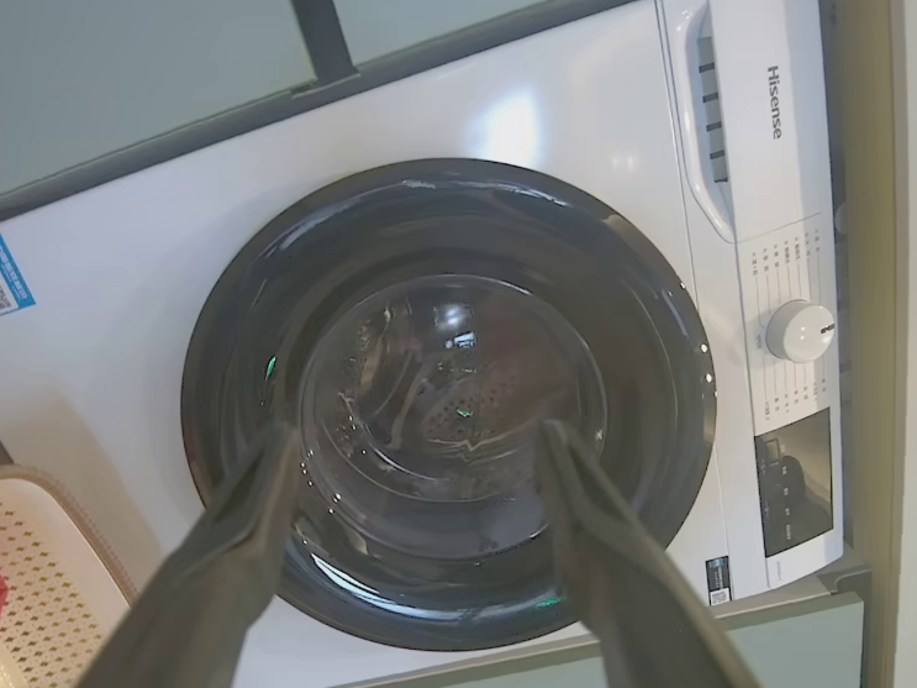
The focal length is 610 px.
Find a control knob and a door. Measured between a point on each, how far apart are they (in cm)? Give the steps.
Control knob: at (799, 331), depth ≈ 52.4 cm
Door: at (449, 399), depth ≈ 58.2 cm
Gap across the image ≈ 30.7 cm
Depth gap = 58.2 − 52.4 = 5.8 cm
Distance = √(gap across the image² + depth gap²) = √(30.7² + 5.8²) = 31.2 cm
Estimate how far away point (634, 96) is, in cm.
46.7
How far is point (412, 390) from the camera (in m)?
0.581
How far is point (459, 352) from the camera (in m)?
0.565
